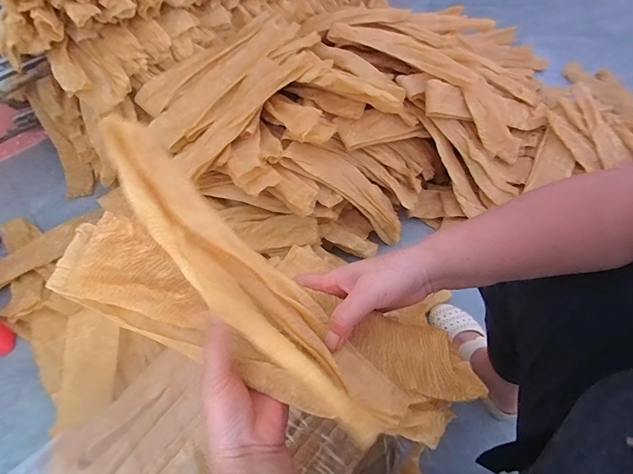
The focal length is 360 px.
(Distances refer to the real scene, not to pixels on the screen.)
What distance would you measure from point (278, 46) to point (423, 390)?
32.03 inches

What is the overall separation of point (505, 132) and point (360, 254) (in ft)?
1.555

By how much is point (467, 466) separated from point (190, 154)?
0.820m

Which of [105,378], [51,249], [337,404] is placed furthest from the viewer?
[51,249]

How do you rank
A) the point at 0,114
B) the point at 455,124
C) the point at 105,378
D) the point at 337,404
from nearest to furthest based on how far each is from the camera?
the point at 337,404
the point at 105,378
the point at 455,124
the point at 0,114

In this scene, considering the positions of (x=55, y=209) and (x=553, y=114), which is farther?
(x=55, y=209)

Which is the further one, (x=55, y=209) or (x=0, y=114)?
(x=0, y=114)

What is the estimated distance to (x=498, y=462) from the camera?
469 millimetres

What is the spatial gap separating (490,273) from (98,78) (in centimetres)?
90.4

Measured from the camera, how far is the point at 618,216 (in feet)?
0.957

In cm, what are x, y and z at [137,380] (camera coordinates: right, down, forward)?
(-24.9, 20.0, 51.1)

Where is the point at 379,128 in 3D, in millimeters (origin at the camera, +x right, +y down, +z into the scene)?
(148, -254, 835)

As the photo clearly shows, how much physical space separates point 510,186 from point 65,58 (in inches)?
43.26

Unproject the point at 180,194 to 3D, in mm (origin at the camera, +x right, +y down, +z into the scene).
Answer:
(-131, -41, 350)

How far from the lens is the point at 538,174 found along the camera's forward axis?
2.877 ft

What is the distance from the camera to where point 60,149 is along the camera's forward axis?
1.092 meters

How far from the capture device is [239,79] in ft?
2.753

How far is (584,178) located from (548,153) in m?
0.671

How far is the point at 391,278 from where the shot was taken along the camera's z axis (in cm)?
30.6

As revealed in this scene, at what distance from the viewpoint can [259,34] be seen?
33.87 inches

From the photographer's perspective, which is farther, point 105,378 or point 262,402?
point 105,378

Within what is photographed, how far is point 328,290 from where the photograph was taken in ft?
1.122

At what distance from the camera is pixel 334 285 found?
1.103 feet
